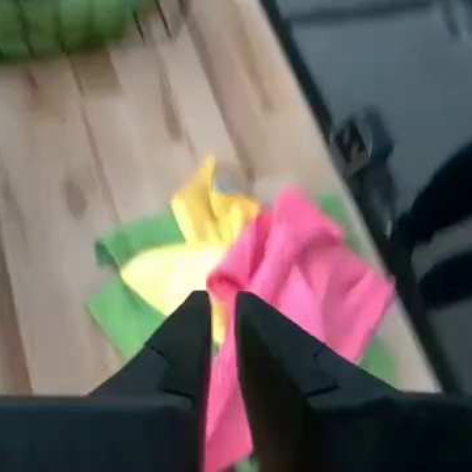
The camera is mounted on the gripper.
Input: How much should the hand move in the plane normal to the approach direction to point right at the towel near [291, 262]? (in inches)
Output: Right 2.5 inches / down 2.5 inches.
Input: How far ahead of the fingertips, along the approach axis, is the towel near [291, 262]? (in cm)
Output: About 18.1 centimetres.
